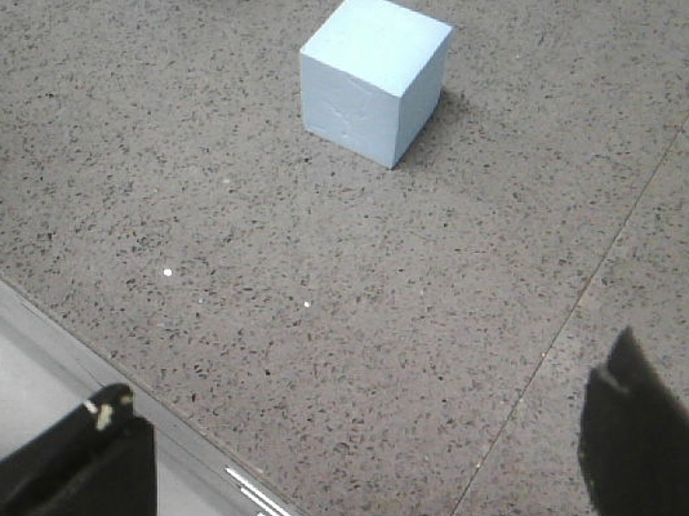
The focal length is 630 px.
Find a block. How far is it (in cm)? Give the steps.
Pixel: (372, 65)
Edge pixels: (337, 142), (401, 7)
Span in the image = √((401 − 337)² + (142 − 7)²) = 149 px
True span ≈ 8.0 cm
Distance = focal length × true span / span in the image = 630 × 8.0 / 149 = 33.8 cm
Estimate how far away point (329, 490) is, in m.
0.27
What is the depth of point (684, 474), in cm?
8.3
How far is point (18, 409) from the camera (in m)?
1.06
